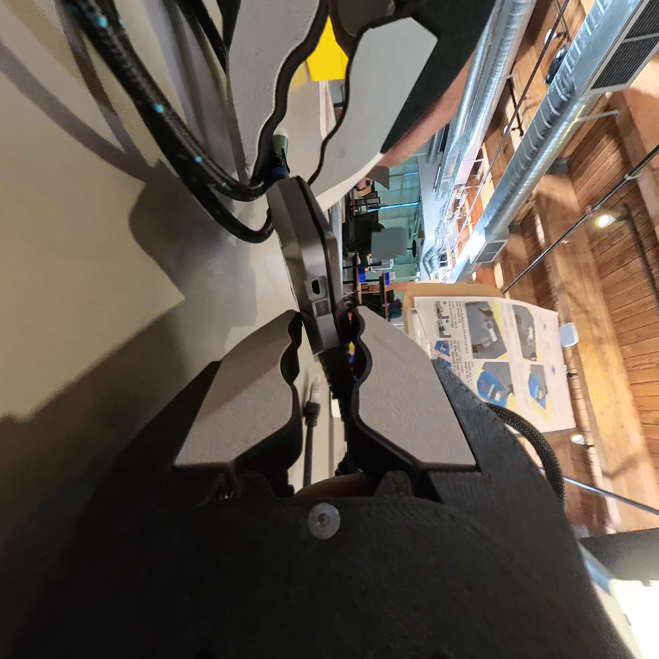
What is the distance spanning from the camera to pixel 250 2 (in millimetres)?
102

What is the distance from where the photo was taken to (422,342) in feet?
1.871

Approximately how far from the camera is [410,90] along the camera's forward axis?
0.370ft

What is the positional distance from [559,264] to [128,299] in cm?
429.1

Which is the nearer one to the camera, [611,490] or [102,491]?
[102,491]

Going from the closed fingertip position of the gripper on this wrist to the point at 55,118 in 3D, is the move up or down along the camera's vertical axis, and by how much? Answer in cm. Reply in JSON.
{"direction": "up", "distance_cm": 4.8}

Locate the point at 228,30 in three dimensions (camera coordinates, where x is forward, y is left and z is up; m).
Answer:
(0.107, 0.039, 0.116)

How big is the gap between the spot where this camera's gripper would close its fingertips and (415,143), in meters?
0.107

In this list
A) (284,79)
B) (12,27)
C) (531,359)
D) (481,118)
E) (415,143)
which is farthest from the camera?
(481,118)

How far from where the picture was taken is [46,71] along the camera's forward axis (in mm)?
73

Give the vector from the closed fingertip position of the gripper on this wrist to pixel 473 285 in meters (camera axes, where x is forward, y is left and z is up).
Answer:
(0.479, -0.325, 0.092)

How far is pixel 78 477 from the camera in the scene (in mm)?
75

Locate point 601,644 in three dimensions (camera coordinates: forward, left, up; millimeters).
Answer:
(40, -39, -45)

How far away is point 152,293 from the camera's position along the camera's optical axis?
0.104m

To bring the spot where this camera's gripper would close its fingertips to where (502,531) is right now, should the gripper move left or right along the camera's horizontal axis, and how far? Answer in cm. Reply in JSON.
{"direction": "right", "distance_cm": 3.3}

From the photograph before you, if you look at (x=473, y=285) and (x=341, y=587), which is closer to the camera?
(x=341, y=587)

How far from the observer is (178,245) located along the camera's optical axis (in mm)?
119

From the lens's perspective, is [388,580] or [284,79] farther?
[284,79]

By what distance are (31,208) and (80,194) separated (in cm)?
1.5

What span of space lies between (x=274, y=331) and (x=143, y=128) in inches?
3.56

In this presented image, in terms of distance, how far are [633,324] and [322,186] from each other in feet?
13.127

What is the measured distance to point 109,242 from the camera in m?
0.088

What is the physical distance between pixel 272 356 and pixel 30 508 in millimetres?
67

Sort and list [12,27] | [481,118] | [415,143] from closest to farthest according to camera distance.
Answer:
[12,27]
[415,143]
[481,118]

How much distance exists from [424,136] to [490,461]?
0.163m

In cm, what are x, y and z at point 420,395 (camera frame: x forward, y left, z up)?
(8.0, -2.6, -1.9)

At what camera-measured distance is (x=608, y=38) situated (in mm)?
1852
